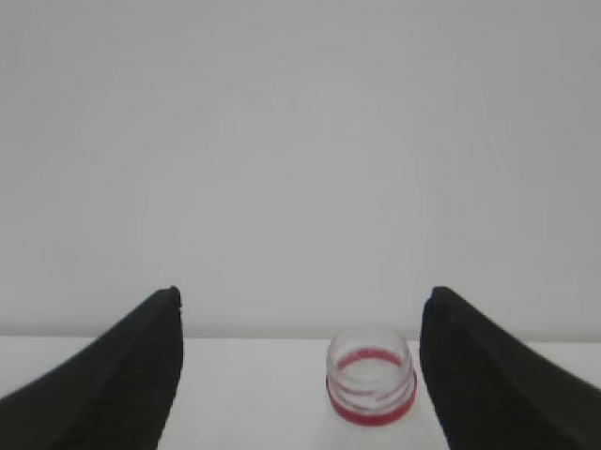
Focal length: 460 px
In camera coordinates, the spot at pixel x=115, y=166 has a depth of 46.2 cm.
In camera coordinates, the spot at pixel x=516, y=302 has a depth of 45.5 cm.
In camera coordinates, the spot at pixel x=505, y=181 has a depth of 40.1 cm.
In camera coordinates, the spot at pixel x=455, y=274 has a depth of 45.1 cm.
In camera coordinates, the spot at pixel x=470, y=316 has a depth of 9.8 cm.
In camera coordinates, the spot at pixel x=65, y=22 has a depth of 40.7 cm.
